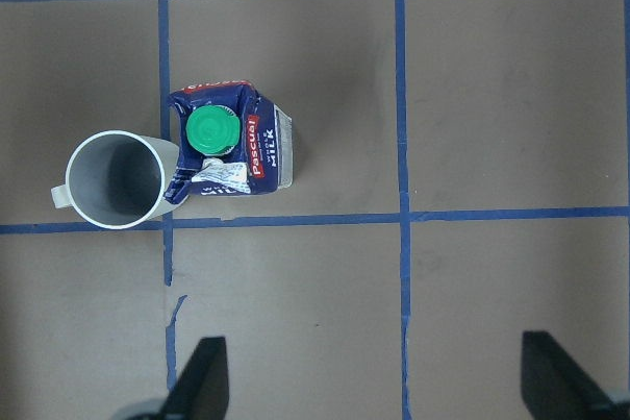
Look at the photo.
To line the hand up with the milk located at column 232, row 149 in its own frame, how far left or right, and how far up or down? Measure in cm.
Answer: Left 7.9 cm, up 5.4 cm.
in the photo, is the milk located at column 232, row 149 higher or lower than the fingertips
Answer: Higher.
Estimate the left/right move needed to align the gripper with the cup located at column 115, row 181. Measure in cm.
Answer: Left 23.3 cm.
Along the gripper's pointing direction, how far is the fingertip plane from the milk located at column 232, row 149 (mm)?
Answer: 159 mm.
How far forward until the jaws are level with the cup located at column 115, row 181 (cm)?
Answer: 32.5 cm.
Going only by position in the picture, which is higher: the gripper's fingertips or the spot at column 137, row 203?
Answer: The spot at column 137, row 203.
